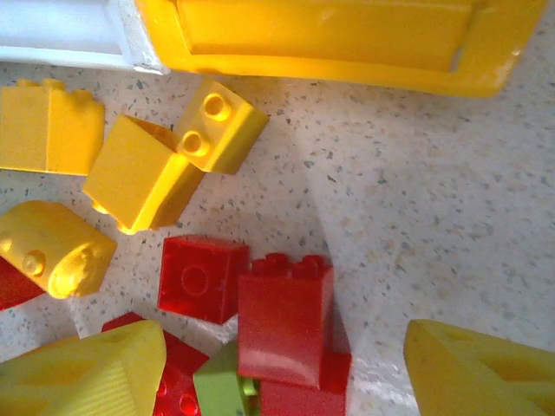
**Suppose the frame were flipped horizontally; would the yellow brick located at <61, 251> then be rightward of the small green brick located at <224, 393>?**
Yes

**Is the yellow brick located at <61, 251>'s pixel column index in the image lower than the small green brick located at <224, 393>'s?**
Yes

